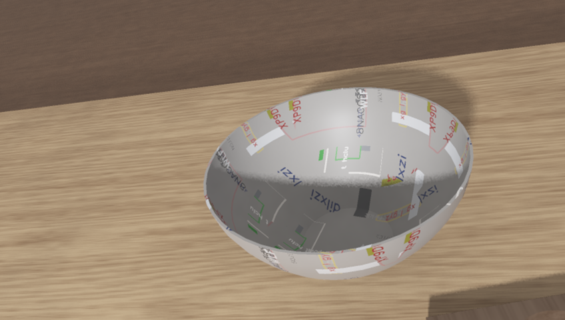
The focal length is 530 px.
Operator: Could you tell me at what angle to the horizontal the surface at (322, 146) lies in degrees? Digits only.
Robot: 55
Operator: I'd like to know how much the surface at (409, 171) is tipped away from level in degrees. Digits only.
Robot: 50
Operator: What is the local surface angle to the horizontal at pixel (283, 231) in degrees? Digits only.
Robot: 46
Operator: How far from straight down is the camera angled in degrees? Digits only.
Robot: 55
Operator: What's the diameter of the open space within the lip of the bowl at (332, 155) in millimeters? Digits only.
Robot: 142
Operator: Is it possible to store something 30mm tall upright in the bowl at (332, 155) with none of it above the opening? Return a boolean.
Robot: true
